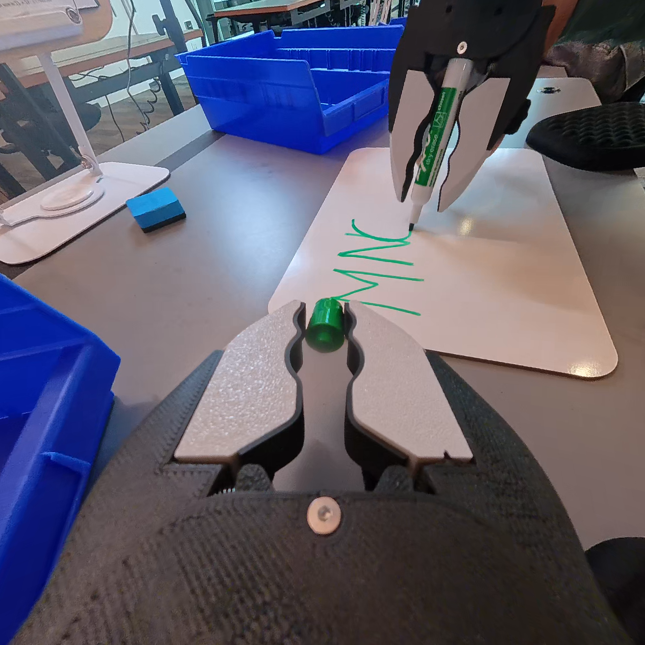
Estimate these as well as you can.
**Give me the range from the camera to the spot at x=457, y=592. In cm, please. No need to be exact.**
4 centimeters or so.

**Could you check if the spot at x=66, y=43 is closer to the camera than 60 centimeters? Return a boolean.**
true

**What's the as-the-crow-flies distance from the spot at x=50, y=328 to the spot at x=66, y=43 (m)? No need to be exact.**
roughly 0.36 meters

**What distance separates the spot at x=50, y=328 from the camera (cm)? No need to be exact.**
Maybe 15 centimeters.

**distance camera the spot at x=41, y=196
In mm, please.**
That's 398 millimeters.

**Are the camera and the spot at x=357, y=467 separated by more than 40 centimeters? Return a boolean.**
false

